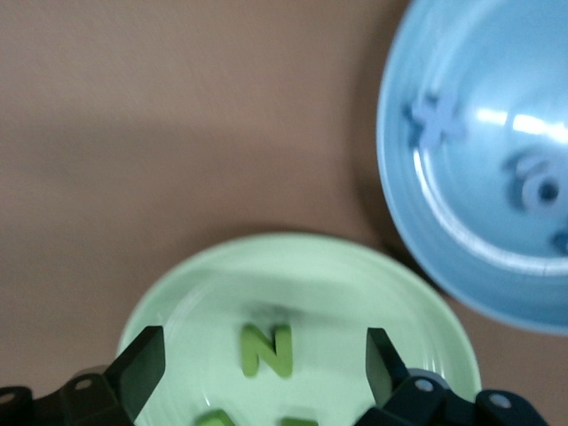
I'd like to know the distance between the green plate at (355, 284) and the point at (287, 273). Give it in cm.

3.7 cm

What's the as-the-crow-flies distance from the point at (33, 233) to the point at (336, 102), in cm?

19.0 cm

Camera-to-green plate at (355, 284) range, in cm?

18.9 cm

Estimate the real-world distance between the point at (469, 161) and the point at (484, 302). Give it in cm.

6.9 cm

Tell me if the point at (469, 161) is nearer to the camera than 8 cm.

no

i need the depth for the point at (336, 102)
Give it in cm.

17.3 cm

Distance of the point at (287, 273) from the lens, in cm?

19.1 cm

Please estimate how far the point at (180, 289) lies from the point at (486, 244). Give it in cm.

16.4 cm

